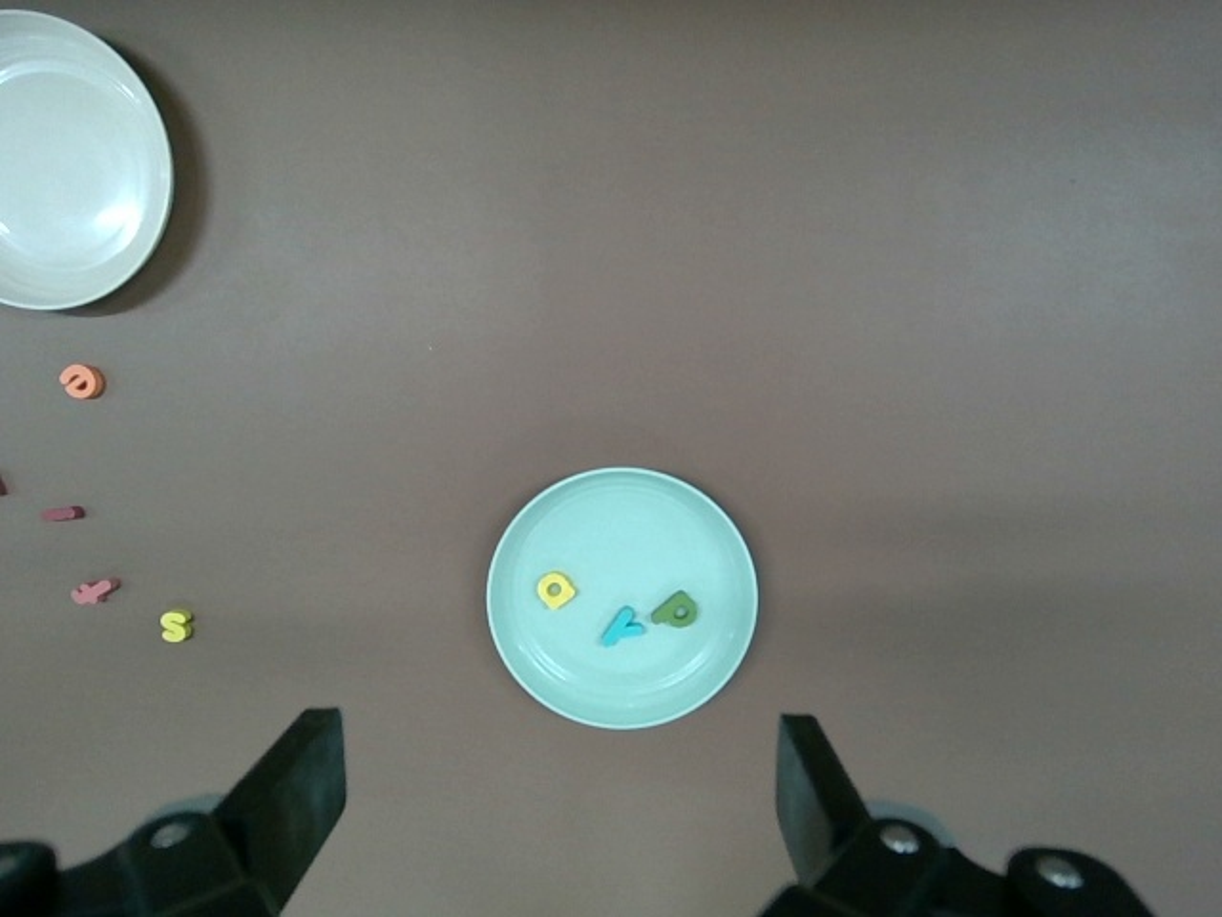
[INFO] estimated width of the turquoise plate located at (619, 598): 8 inches.
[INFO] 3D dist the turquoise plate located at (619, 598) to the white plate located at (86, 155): 20 inches.
